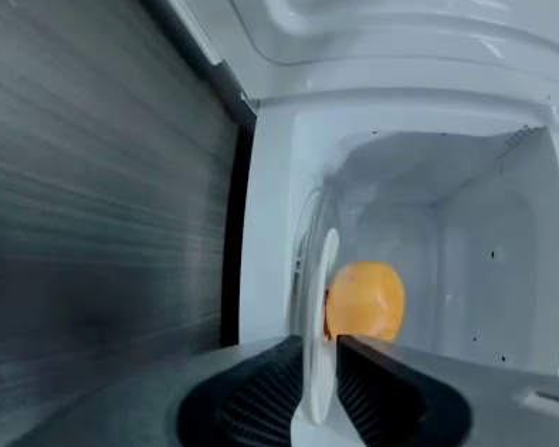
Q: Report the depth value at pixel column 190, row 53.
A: 94 millimetres.
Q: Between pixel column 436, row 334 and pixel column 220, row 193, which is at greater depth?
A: Pixel column 436, row 334.
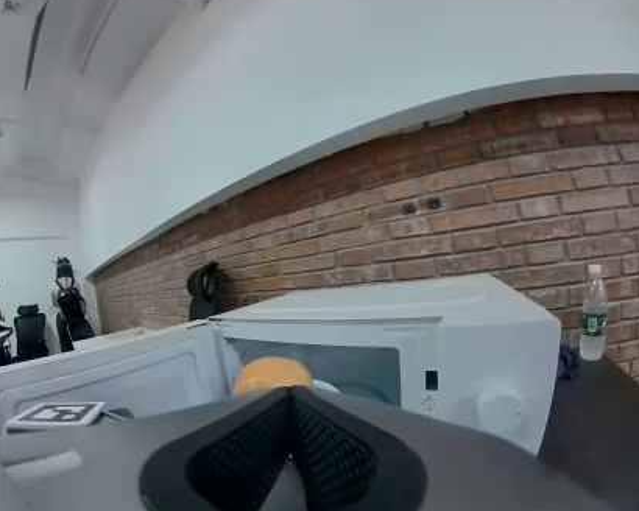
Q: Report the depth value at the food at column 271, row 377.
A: 229 millimetres.
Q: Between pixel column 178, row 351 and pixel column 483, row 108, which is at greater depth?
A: Pixel column 483, row 108.
